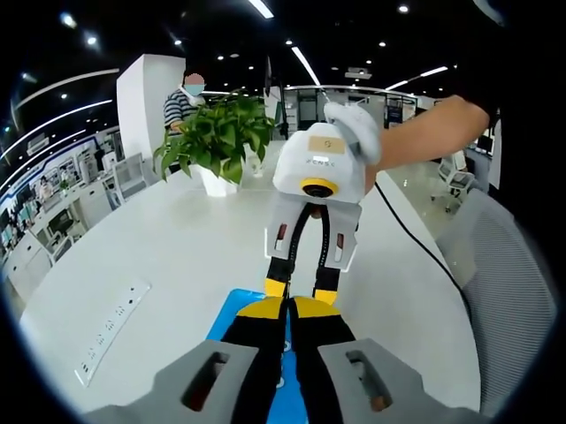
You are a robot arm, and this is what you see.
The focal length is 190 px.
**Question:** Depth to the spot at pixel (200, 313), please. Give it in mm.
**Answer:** 235 mm

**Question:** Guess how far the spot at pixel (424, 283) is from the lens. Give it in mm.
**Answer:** 242 mm

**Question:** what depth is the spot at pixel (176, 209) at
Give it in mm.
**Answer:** 551 mm

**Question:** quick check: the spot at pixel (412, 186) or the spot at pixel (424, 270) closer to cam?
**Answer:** the spot at pixel (424, 270)

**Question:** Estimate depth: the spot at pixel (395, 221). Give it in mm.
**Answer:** 417 mm

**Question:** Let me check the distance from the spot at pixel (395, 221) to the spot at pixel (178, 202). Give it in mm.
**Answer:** 699 mm

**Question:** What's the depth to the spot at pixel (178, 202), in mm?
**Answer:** 599 mm

